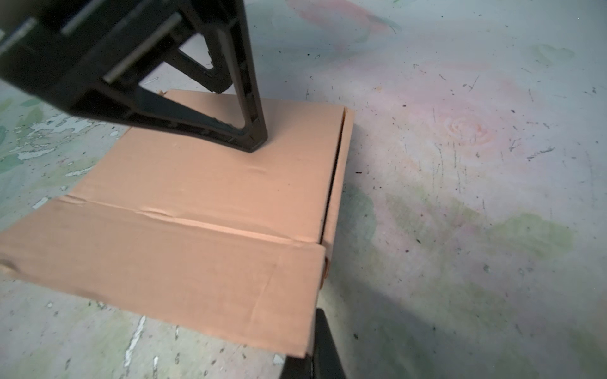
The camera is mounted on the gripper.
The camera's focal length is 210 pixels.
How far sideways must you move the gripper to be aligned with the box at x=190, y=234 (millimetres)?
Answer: Just about 53 millimetres left.
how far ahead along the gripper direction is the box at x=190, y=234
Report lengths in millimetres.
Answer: Around 16 millimetres to go.
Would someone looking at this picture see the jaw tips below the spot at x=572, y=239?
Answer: Yes.
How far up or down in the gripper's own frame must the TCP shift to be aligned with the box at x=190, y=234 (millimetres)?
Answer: Shift 30 millimetres up.
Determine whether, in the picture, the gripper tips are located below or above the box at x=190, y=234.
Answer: In the picture, the gripper tips are below the box at x=190, y=234.
